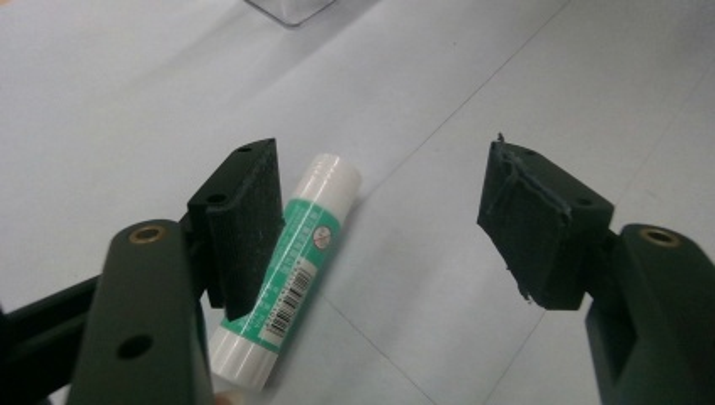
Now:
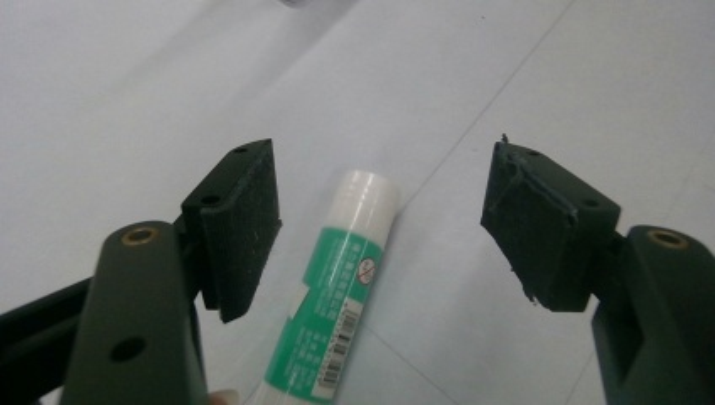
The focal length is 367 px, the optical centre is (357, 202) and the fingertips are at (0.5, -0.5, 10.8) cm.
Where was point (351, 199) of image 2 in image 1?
[317, 177]
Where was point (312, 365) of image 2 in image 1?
[262, 311]
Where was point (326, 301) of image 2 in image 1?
[282, 257]
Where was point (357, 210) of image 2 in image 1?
[321, 187]
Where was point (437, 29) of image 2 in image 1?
[414, 51]
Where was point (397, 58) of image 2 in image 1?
[376, 72]
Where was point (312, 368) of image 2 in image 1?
[262, 313]
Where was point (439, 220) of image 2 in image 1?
[399, 207]
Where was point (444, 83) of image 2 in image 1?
[415, 94]
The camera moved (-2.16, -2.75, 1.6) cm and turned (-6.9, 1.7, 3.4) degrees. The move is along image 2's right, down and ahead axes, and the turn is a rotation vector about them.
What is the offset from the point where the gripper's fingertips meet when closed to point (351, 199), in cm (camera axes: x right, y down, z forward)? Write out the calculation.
In image 1: (317, 177)
Lens distortion: small
Corrected for the turn = (317, 177) rotated by (6.9, -1.7, -3.4) degrees = (302, 135)
Shift in y = 135 - 199 = -64 px
Pixels from centre = 135 - 202 = -67 px
Depth = (focal length * move down - pixels from centre * move ahead) / shift = (367 * (-2.75) - (-67) * 1.6) / (-64) = (-1009.25 - (-107.2)) / (-64) = -902.05 / (-64) = 14.1 cm
Right of the camera = (x - centre x) * depth / focal length = (351 - 357) * 14.1 / 367 = -0.2 cm
Down from the camera = (y - centre y) * depth / focal length = (199 - 202) * 14.1 / 367 = -0.1 cm
From the fingertips = (right, down, depth) - fingertips = (-0.2, -0.1, 14.1) - (0.5, -0.5, 10.8) = (-0.7, 0.4, 3.3) cm
If I closed now, would that point be between the fingertips? no
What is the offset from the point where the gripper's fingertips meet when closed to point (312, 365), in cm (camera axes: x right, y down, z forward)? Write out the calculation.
In image 1: (262, 311)
Lens distortion: small
Corrected for the turn = (262, 311) rotated by (6.9, -1.7, -3.4) degrees = (258, 271)
Shift in y = 271 - 365 = -94 px
Pixels from centre = 271 - 202 = 69 px
Depth = (focal length * move down - pixels from centre * move ahead) / shift = (367 * (-2.75) - 69 * 1.6) / (-94) = (-1009.25 - 110.4) / (-94) = -1119.65 / (-94) = 11.9 cm
Right of the camera = (x - centre x) * depth / focal length = (312 - 357) * 11.9 / 367 = -1.5 cm
Down from the camera = (y - centre y) * depth / focal length = (365 - 202) * 11.9 / 367 = 5.3 cm
From the fingertips = (right, down, depth) - fingertips = (-1.5, 5.3, 11.9) - (0.5, -0.5, 10.8) = (-2.0, 5.8, 1.1) cm
If I closed now, would that point be between the fingertips? no
